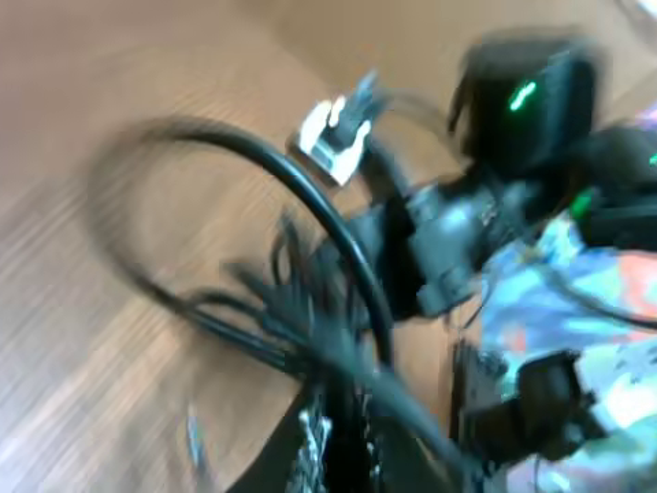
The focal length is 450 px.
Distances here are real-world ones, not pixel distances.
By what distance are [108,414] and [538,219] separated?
1.043 feet

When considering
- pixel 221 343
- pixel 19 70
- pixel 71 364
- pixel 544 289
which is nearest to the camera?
pixel 71 364

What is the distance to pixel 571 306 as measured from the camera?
1.042 metres

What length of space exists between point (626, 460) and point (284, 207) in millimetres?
1279

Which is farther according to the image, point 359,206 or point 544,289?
point 544,289

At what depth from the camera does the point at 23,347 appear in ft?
1.014

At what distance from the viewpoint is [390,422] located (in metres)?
0.072

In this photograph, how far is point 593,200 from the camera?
9.92 inches

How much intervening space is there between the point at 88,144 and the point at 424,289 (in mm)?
370

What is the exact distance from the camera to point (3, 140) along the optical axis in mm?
387

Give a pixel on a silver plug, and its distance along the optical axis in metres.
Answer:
(333,134), 0.243 metres

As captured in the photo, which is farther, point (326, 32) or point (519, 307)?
point (519, 307)

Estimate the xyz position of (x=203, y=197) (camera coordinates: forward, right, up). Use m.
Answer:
(0.490, -0.135, 0.053)

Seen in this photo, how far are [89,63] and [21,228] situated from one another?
238 mm

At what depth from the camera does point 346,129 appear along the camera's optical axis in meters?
0.242

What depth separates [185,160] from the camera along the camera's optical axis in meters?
0.504

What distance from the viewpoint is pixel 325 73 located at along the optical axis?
877 mm

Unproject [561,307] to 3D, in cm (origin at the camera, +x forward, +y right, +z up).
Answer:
(105.2, 56.9, -14.8)
